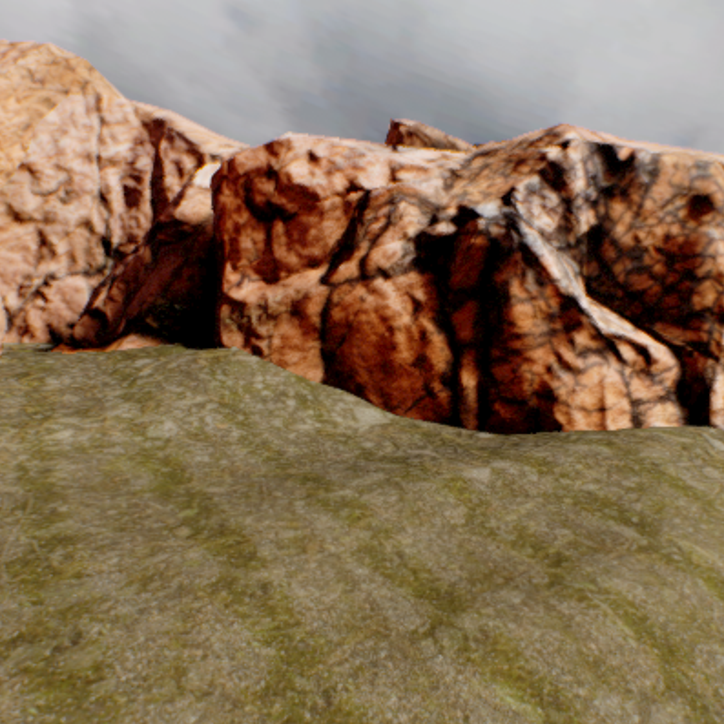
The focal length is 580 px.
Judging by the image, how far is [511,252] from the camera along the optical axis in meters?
22.9

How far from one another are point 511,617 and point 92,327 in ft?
116

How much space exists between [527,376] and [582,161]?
10356mm

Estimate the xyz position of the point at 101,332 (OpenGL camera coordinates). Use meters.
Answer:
(-16.07, 1.58, -39.17)

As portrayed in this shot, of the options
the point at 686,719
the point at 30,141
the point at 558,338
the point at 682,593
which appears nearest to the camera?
the point at 686,719

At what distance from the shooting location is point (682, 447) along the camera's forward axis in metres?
19.0

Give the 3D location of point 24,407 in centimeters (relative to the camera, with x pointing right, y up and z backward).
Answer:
(-1160, -173, -2176)

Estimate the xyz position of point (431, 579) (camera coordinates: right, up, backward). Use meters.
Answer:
(1.48, -4.59, -11.80)

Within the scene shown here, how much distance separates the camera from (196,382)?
80.7ft

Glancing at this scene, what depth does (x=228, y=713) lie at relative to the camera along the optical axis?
811 cm

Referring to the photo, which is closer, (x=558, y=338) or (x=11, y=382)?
(x=558, y=338)

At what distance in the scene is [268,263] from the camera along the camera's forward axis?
30.0 m

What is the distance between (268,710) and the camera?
8.23 metres

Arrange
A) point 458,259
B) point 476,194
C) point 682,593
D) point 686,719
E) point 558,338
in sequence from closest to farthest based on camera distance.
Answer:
point 686,719, point 682,593, point 558,338, point 458,259, point 476,194

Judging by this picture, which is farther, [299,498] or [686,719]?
[299,498]

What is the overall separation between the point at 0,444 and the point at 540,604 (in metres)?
16.5

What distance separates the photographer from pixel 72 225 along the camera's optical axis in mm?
56641

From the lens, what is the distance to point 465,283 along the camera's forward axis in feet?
78.8

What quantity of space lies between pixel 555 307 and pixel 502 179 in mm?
7054

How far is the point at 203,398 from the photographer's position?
23.4 metres

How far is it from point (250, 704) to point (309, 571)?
369 centimetres

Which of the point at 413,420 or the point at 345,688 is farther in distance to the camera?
the point at 413,420

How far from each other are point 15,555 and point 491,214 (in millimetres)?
20053
